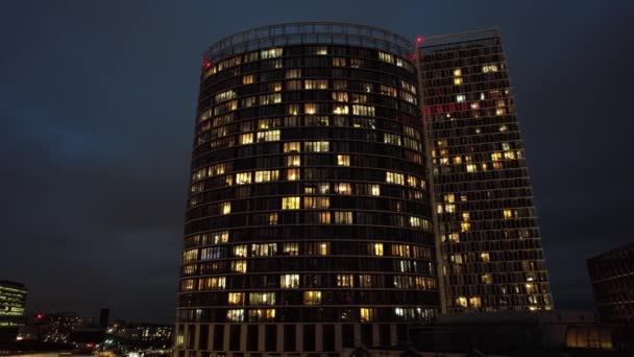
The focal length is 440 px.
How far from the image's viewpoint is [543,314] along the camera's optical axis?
74.3 metres

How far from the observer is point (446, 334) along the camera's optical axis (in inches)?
2859

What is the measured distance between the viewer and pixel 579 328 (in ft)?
210

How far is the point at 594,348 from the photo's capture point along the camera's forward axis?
59.5m

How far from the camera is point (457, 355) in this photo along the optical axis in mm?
50094

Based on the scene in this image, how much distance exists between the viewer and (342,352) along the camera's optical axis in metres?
79.0

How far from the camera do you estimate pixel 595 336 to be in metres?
61.1

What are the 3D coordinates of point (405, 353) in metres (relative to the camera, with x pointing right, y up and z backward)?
(9.95, -19.71, -49.62)

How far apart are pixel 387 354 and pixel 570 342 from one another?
27.3 m

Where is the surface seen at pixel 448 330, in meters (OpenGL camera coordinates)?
(22.03, -25.34, -73.44)

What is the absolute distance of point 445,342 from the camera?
69875mm

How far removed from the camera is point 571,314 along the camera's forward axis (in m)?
75.0

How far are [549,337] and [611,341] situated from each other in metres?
10.2

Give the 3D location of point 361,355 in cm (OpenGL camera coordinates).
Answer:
(606, -2416, -6009)
